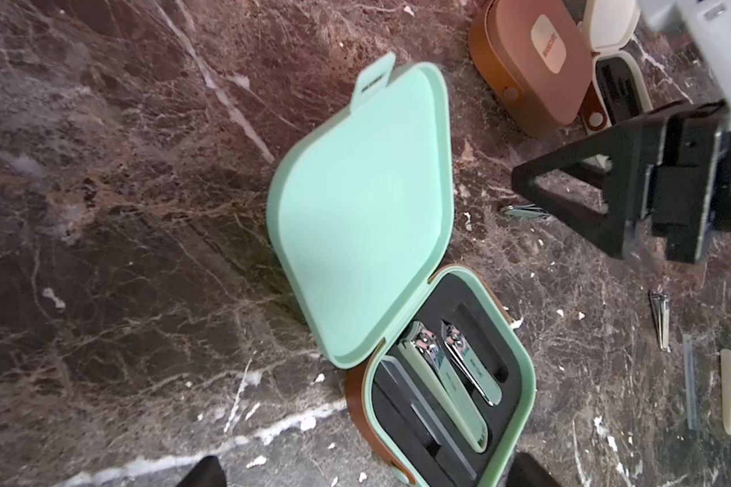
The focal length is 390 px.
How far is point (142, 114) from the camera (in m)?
0.17
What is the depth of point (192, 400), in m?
0.17
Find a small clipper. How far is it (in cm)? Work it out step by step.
Pixel: (459, 350)
Endpoints: (442, 325), (496, 404)
Apparent size = √((496 − 442)² + (404 − 325)²) = 96 px
Actual size ≈ 5.9 cm
Depth = focal length × actual size ÷ apparent size = 390 × 5.9 ÷ 96 = 24.0 cm
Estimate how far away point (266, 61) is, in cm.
21.0
